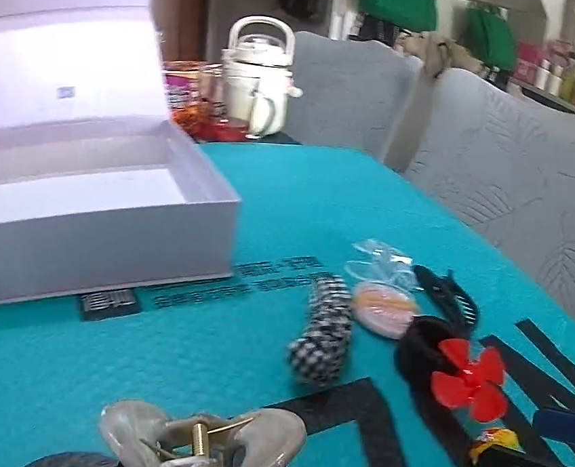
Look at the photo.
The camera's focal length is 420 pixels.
Input: Tell me the distance from the viewpoint to the spot at pixel column 481, row 327. (in cm) Just the number.
Output: 30.3
Input: Distance from camera to the spot at pixel column 271, row 55: does it exceed 100 centimetres?
Output: no
Input: Tell me the distance from the viewpoint to the spot at pixel column 171, row 57. (in cm) Just the number.
Output: 368.5
Input: The spot at pixel column 171, row 57 and the spot at pixel column 17, row 194: distance (cm)? Just the number.
Output: 382.8
Input: Estimate how far from the lens the spot at pixel column 162, row 251 is. (in cm) Just the number.
Output: 25.4
Input: Estimate the camera's range to the spot at pixel column 17, row 194. (in cm) Just the number.
Output: 34.0
Input: am i right that the spot at pixel column 10, row 36 is further from camera than the spot at pixel column 517, row 232
Output: no
